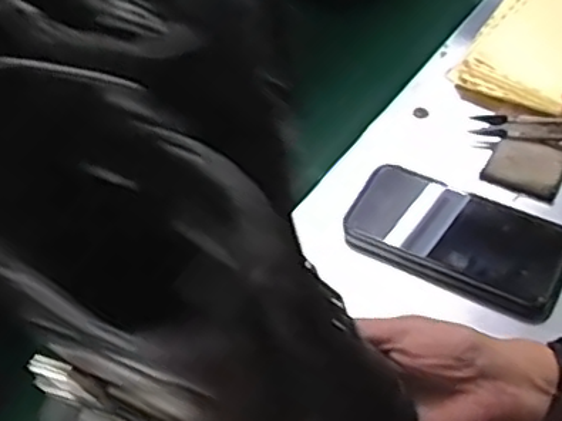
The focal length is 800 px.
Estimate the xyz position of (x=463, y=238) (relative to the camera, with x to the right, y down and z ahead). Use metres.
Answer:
(0.140, 0.021, 0.613)

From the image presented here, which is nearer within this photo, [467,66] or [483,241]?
[483,241]

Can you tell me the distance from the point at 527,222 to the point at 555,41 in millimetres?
226

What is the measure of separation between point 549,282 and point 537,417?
160 mm

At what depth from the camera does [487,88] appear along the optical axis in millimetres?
716

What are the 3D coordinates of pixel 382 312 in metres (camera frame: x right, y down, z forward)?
(0.085, 0.085, 0.670)

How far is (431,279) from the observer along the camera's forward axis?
612mm

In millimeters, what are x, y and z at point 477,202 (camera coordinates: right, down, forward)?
(156, -6, 633)

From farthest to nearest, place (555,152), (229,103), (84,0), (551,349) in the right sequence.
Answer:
(555,152) → (551,349) → (84,0) → (229,103)

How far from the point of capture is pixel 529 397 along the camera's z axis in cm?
45.3

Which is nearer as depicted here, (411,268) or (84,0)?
(84,0)

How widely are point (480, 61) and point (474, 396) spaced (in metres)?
0.364

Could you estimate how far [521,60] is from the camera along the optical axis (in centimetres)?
74.5

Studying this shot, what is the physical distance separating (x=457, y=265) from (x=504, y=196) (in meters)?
0.091

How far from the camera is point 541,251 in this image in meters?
0.607

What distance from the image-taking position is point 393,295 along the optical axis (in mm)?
659

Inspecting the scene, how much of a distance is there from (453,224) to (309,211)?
0.444 ft

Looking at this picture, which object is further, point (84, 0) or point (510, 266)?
point (510, 266)

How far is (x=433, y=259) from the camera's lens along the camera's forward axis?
23.75 inches

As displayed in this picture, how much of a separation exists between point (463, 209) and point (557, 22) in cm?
25.7

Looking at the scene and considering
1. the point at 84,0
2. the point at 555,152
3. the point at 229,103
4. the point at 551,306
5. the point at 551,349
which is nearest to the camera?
the point at 229,103

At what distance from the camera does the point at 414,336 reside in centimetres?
46.4

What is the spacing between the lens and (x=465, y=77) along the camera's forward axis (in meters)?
0.724
